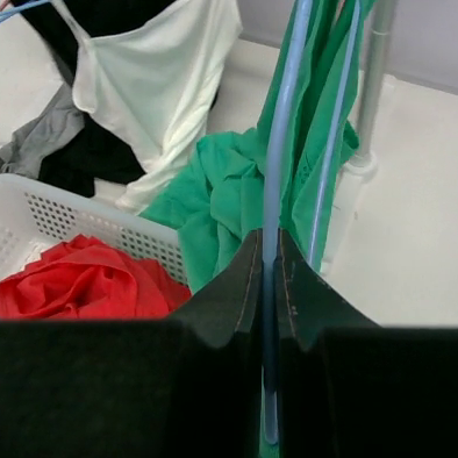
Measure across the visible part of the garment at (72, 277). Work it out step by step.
Real size ≈ 16.4 cm
Opposite edges: (8, 277), (169, 277)
Apparent size = 169 − 8 = 161 px
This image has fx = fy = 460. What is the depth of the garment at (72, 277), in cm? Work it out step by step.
Depth = focal length × real size / apparent size = 460 × 16.4 / 161 = 46.9 cm
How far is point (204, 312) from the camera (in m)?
0.080
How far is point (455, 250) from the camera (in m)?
0.619
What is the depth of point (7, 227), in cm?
57.8
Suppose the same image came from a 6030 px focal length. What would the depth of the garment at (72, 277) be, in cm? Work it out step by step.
Depth = focal length × real size / apparent size = 6030 × 16.4 / 161 = 614.2 cm
